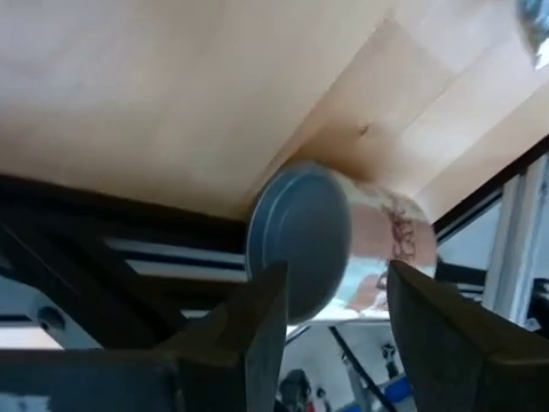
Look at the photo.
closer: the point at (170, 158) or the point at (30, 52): the point at (30, 52)
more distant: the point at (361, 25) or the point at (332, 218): the point at (332, 218)
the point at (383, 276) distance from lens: 14cm
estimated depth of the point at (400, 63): 13cm
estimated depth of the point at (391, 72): 14cm
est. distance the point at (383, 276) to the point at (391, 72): 8cm
